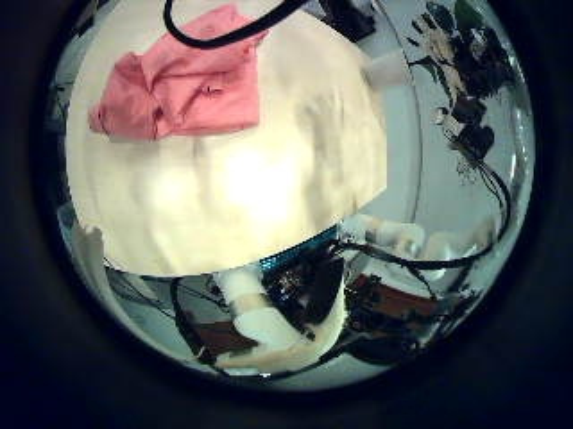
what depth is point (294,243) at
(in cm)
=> 31.5
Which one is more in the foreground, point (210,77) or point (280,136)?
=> point (210,77)
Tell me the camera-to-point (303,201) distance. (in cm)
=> 33.3
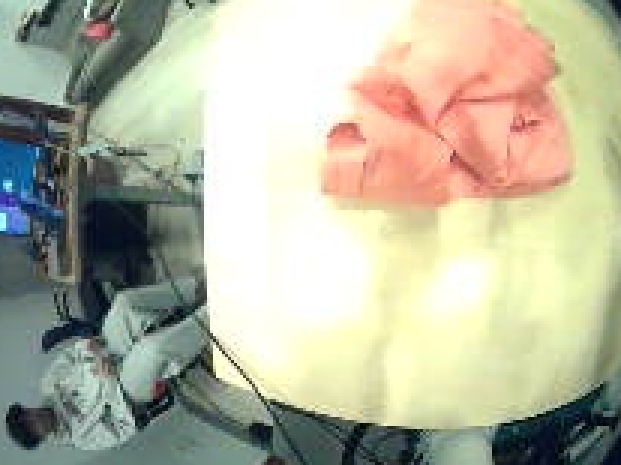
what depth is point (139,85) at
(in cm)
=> 168.6
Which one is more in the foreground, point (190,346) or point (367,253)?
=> point (367,253)
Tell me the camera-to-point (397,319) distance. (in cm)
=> 24.6
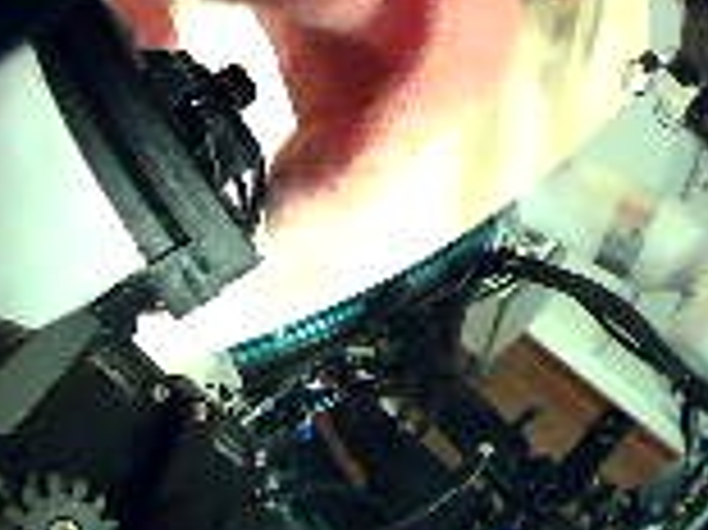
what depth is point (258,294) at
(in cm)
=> 20.5
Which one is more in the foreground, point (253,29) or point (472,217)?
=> point (253,29)
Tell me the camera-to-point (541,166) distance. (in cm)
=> 32.7
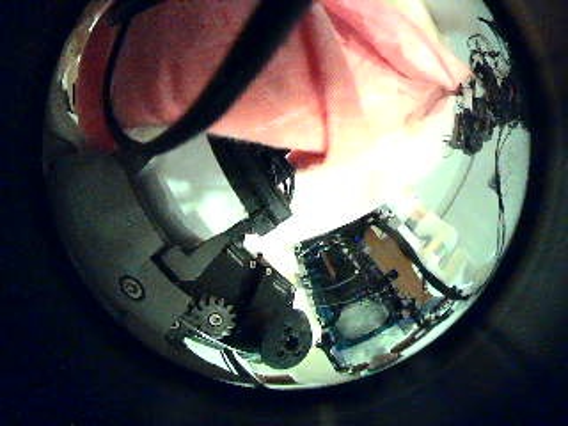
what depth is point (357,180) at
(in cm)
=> 25.7
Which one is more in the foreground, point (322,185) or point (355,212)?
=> point (322,185)
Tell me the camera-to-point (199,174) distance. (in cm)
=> 17.9
